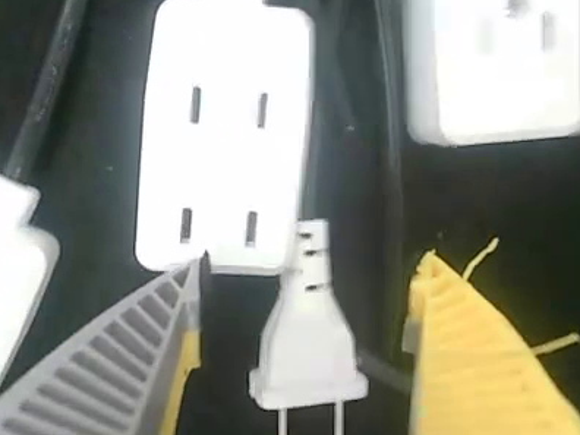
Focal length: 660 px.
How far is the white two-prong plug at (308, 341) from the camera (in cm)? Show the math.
Actual size ≈ 1.9 cm
Edges: (260, 354), (351, 331)
Size in the image = √((351 − 260)² + (354 − 331)²) = 94 px
Distance = focal length × actual size ÷ size in the image = 660 × 1.9 ÷ 94 = 13.3 cm
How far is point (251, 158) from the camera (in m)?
0.118
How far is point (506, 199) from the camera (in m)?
0.144
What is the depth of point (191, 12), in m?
0.112
